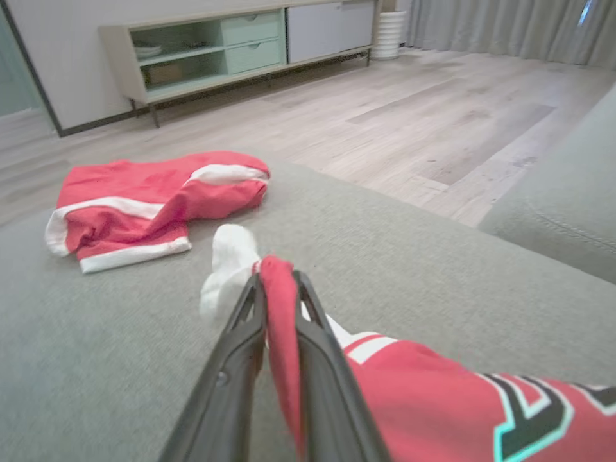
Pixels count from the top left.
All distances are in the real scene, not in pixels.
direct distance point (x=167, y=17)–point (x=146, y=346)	2.08 m
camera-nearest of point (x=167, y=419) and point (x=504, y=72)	point (x=167, y=419)
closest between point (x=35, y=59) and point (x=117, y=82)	point (x=35, y=59)
